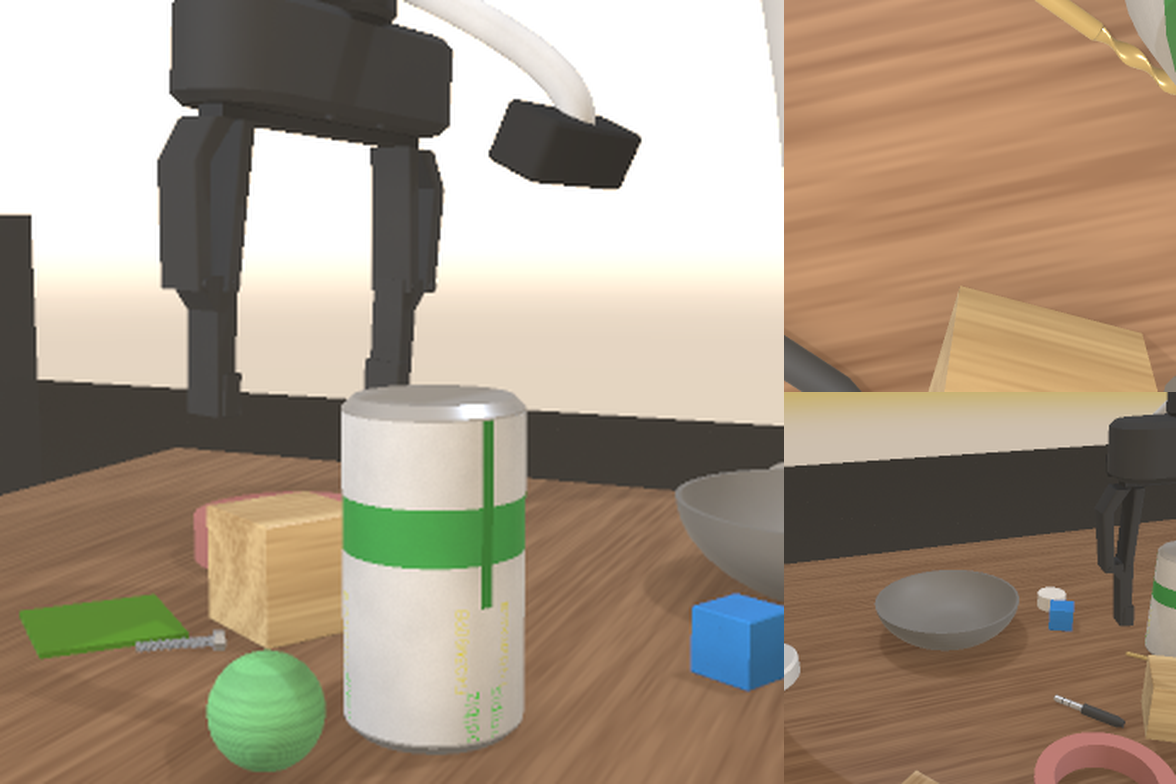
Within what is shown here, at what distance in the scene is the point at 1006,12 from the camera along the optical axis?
0.195 metres

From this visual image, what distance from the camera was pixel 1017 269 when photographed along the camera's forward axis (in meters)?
0.219

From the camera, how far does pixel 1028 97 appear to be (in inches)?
7.95

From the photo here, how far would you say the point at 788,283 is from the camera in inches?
8.82

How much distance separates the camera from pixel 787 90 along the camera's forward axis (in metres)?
0.204

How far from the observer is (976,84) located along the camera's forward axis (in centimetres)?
20.1

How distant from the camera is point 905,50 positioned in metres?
0.199

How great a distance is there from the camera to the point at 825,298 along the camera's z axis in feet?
0.740

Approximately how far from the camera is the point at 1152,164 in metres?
0.207
